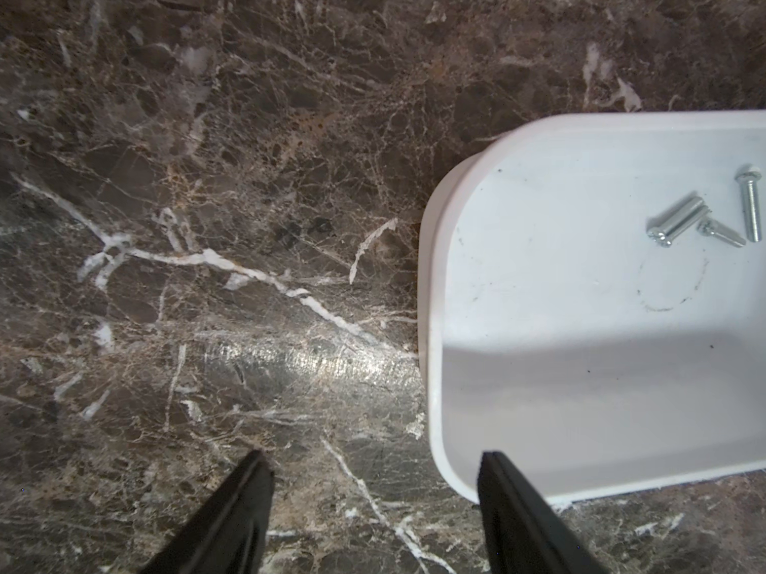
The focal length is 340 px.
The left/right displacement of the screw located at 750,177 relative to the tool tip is 216 mm to the right.
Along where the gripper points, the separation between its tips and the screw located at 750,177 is 137 mm.
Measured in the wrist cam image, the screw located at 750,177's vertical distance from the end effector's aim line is 47 mm up.
